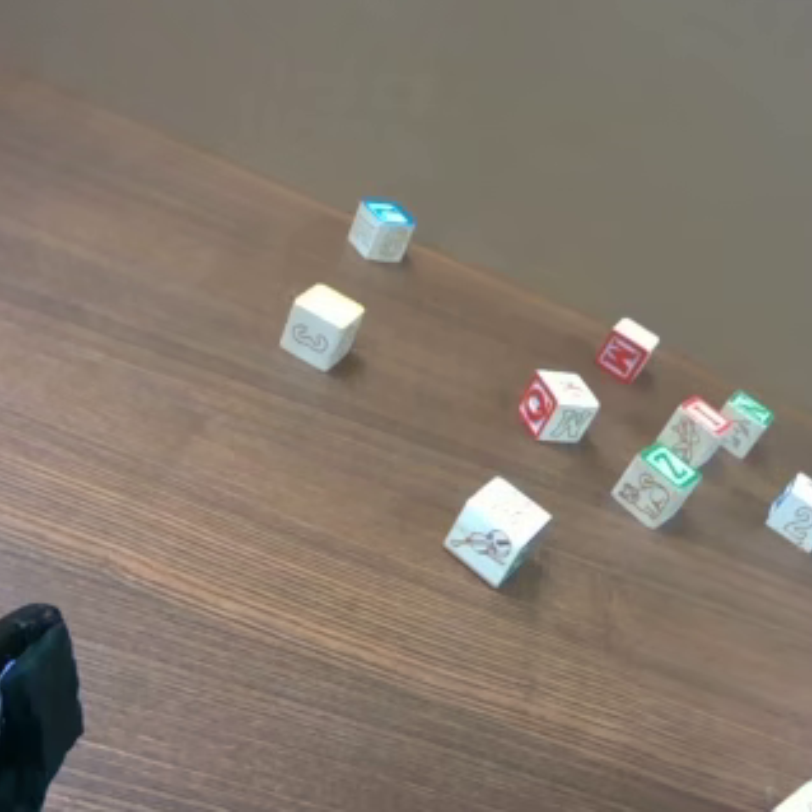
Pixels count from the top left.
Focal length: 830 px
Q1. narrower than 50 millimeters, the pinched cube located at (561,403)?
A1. Yes

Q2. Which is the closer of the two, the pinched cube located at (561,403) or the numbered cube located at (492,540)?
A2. The numbered cube

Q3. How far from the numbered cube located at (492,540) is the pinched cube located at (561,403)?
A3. 122 millimeters

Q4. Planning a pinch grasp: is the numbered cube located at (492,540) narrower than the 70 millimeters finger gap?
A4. Yes

